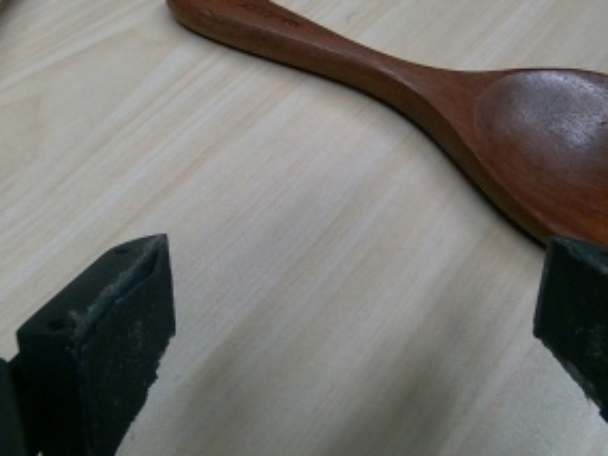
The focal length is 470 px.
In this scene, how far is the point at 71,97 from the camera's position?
0.164 metres

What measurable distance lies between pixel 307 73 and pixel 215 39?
38 millimetres

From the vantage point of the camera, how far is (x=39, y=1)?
0.618ft

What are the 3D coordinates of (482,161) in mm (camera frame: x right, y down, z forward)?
(56, -21, 143)

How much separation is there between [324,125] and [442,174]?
44 millimetres

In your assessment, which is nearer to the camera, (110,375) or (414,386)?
(110,375)

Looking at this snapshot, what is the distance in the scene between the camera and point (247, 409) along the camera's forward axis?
0.116m

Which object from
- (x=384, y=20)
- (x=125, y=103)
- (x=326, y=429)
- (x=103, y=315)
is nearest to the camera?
(x=103, y=315)

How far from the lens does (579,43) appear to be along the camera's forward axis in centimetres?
19.1

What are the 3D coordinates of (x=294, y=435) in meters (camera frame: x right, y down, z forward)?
(-0.002, 0.051, 0.113)

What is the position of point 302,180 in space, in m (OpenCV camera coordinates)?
(0.000, -0.015, 0.150)

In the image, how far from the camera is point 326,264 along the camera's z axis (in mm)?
136

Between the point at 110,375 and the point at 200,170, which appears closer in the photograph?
the point at 110,375

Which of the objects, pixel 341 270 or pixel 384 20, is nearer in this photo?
pixel 341 270

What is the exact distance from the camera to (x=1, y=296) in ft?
0.420

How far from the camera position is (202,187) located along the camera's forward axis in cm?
14.8

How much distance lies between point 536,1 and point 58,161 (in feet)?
0.675

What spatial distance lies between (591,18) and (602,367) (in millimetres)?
187

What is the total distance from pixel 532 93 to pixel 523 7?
2.81 inches

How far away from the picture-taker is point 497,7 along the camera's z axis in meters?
0.200

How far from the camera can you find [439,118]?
0.151 metres

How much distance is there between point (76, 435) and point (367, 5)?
189 millimetres

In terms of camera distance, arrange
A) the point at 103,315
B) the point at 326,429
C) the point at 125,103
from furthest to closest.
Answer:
the point at 125,103, the point at 326,429, the point at 103,315
